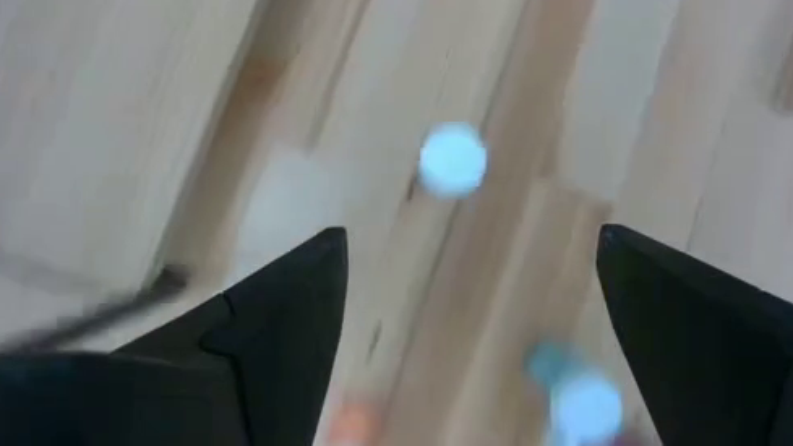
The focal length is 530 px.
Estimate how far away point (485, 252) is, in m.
0.265
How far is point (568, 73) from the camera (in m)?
0.275
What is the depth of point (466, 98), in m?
0.270
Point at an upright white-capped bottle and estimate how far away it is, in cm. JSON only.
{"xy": [453, 162], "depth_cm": 20.4}
